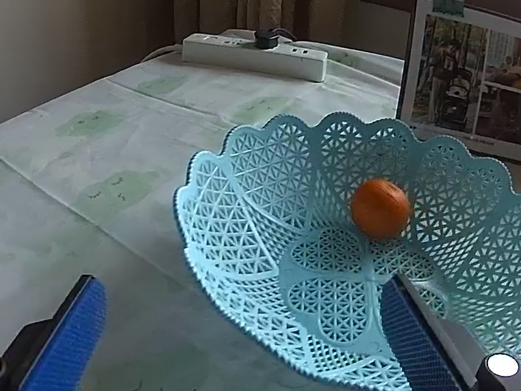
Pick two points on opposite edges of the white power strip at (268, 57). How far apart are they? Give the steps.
Real size: about 18.9 cm
Endpoints: (180, 46), (326, 65)
Size in the image = sqrt((326 - 180)^2 + (65 - 46)^2) = 147 px
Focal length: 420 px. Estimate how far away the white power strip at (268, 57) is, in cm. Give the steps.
Depth = focal length * real size / size in the image = 420 * 18.9 / 147 = 54.0 cm
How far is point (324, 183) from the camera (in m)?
0.28
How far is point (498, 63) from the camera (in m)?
0.35
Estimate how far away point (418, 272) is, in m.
0.23
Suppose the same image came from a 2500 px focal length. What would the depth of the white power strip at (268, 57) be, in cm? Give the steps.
Depth = focal length * real size / size in the image = 2500 * 18.9 / 147 = 321.4 cm
